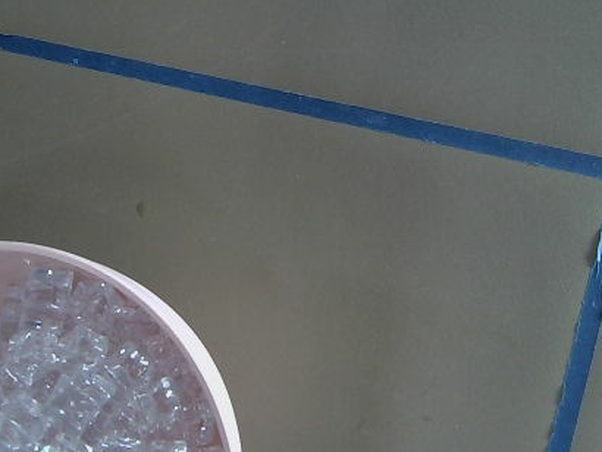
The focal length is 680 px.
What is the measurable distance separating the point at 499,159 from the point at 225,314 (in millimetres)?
161

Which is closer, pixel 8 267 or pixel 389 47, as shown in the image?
pixel 8 267

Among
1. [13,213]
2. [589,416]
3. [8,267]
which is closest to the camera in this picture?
[8,267]

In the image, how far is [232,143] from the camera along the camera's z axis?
0.358 metres

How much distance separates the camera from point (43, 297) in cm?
32.6

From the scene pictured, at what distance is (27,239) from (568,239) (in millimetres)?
286

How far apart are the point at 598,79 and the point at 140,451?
28.2 cm

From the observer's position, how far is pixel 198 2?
36.0 centimetres

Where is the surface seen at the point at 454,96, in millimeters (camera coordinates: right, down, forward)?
(77, -65, 342)

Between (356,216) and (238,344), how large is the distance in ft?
0.299

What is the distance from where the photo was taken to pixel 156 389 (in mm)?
320

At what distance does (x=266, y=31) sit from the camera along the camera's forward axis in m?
0.355

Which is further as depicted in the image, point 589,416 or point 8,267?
point 589,416

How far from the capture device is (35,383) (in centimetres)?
32.6

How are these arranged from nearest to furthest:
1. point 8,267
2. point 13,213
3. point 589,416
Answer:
1. point 8,267
2. point 589,416
3. point 13,213

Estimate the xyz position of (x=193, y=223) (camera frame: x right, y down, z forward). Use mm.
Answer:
(-58, -1, 362)

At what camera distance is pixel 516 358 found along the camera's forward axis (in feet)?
1.112

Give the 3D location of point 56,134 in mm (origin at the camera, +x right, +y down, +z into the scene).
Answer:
(-136, -51, 372)

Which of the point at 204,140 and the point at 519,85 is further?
the point at 204,140

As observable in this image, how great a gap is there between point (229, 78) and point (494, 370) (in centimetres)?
20.1

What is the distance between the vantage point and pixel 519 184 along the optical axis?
338mm

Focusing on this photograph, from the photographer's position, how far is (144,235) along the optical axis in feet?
1.198
